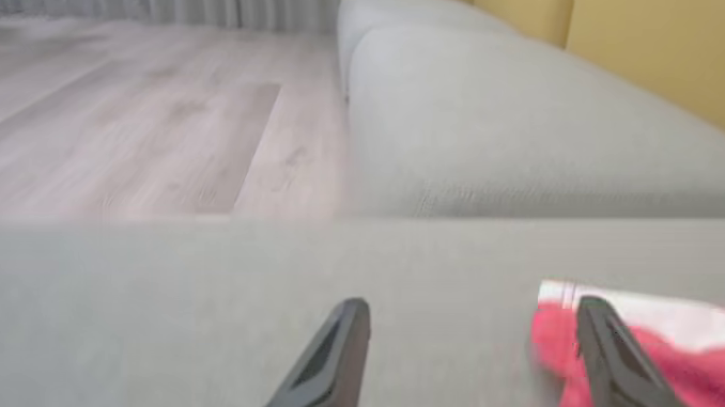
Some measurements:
(1) Compared with the surface at (319, 388), is the surface at (667, 126) farther from the camera?
a: Yes
b: No
Solution: a
(2) How far away from the viewer does the surface at (174, 288) sit?
a: 28.8 cm
b: 58.5 cm
Solution: a
(3) How far apart, point to point, are the surface at (118, 171) and the surface at (319, 388)?
a: 144.8 cm
b: 72.7 cm
Solution: a
(4) Does the surface at (118, 171) fall at a range of less than 310 cm from the camera?
a: No
b: Yes
Solution: b
